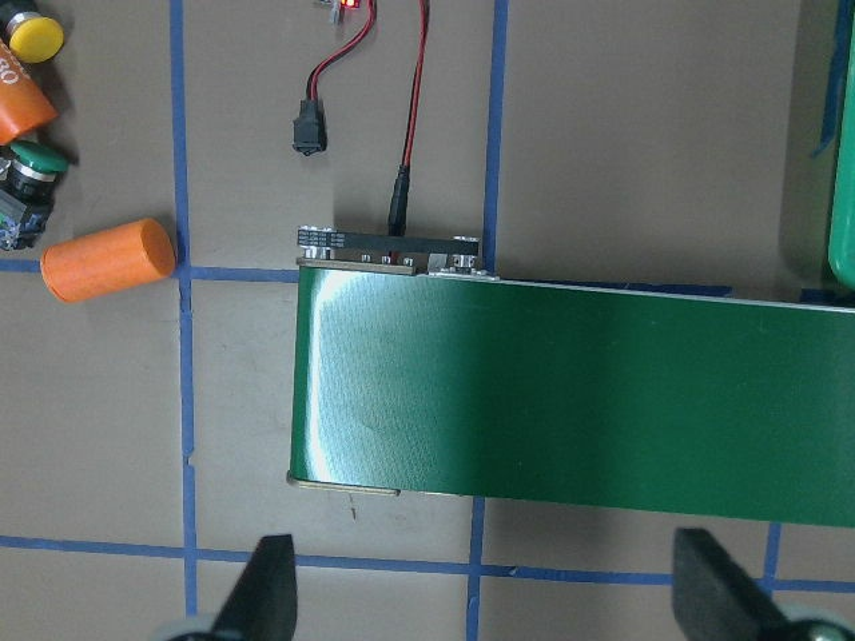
I'm about to grab the orange cylinder at column 131, row 254. How wide is it, in cm? Answer: 4.3 centimetres
